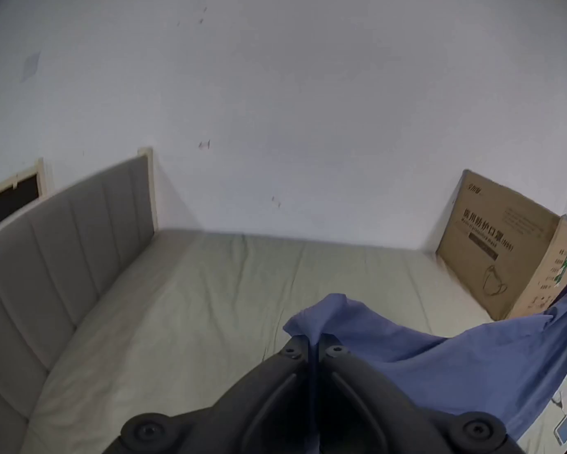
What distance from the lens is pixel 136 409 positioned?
332mm

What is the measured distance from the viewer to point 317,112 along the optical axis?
0.876 m

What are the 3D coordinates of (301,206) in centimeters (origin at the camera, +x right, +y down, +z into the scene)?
(7.9, -9.1, 105.2)

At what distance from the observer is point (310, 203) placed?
3.430 feet

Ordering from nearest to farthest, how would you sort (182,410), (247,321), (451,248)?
(182,410) < (247,321) < (451,248)

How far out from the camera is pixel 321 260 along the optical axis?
94.2 centimetres

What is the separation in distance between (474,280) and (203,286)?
44.84 inches

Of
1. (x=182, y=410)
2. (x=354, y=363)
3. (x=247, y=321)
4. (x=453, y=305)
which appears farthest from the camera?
(x=453, y=305)

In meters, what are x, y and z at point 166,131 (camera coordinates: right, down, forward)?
(-0.523, -0.421, 0.908)

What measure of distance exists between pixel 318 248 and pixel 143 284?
0.728 m

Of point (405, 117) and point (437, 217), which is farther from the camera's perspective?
point (437, 217)

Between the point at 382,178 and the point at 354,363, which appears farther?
the point at 382,178

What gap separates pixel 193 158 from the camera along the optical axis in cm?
96.3

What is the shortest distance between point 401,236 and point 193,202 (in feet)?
3.426

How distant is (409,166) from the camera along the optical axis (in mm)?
953

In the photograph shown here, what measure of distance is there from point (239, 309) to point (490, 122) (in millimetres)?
1438

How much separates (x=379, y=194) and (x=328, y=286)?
519 millimetres

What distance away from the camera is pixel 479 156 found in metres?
0.894

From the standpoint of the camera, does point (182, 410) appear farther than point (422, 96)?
No

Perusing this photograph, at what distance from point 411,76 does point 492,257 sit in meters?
0.869

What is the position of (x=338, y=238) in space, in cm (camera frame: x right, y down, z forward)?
(26.6, 5.3, 111.6)

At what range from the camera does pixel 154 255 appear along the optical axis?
860 millimetres

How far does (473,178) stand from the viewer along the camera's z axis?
0.887 m
